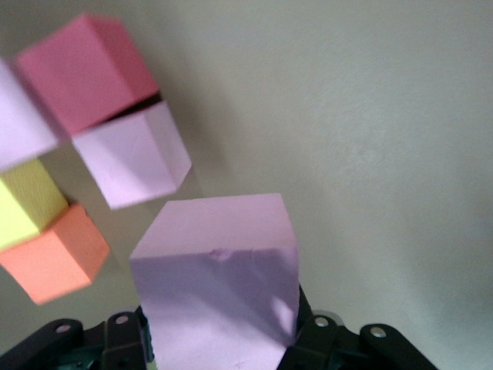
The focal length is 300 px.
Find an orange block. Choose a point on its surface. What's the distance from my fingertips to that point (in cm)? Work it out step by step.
Where the fingertips would meet: pixel (230, 301), depth ≈ 16.4 cm
Orange block: pixel (55, 254), depth ≈ 26.6 cm
Ahead = object depth - fingertip depth = 26.6 - 16.4 = 10.2 cm
Right of the fingertips ≈ -16.4 cm
Down from the fingertips ≈ -0.3 cm
Straight-line distance = √(ahead² + right² + down²) = √(10.2² + (-16.4)² + (-0.3)²) = 19.3 cm
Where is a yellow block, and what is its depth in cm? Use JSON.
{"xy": [27, 205], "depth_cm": 25.4}
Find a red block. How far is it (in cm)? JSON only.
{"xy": [85, 73], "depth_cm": 19.6}
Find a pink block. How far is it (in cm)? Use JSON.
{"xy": [219, 286], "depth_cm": 11.4}
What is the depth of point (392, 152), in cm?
27.7
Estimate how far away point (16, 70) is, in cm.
20.0
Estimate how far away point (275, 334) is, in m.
0.12
